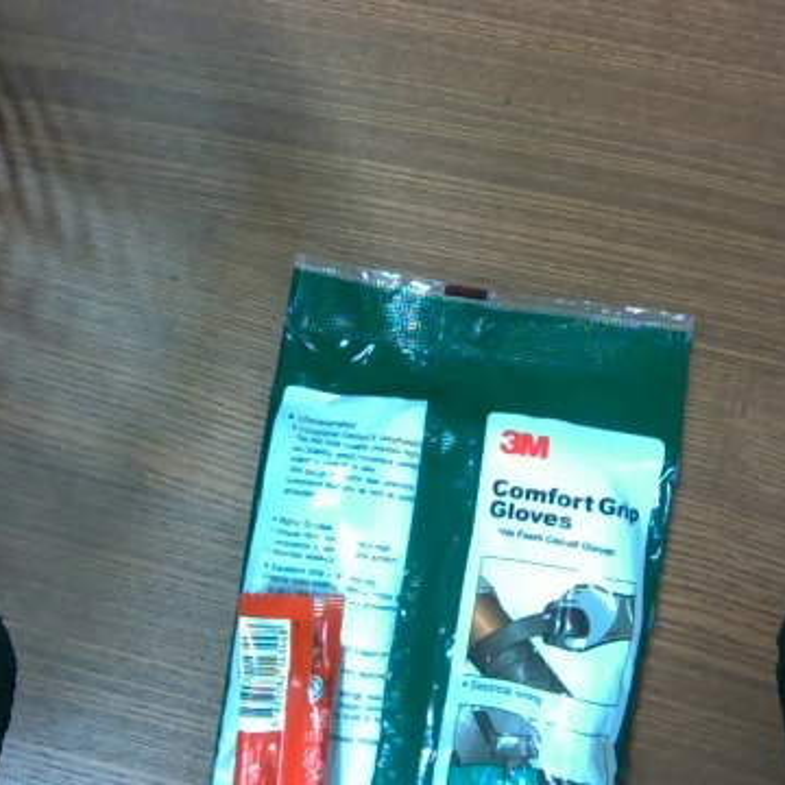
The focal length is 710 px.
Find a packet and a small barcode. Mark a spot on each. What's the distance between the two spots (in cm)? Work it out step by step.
Packet: pixel (465, 487), depth: about 23.3 cm
Small barcode: pixel (262, 633), depth: about 21.6 cm
Gap in the image plane: about 7.6 cm
Depth gap = 23.3 - 21.6 = 1.7 cm
Distance = sqrt(gap in the image plane^2 + depth gap^2) = sqrt(7.6^2 + 1.7^2) = 7.8 cm
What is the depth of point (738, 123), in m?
0.26
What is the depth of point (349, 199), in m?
0.26
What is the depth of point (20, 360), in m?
0.26
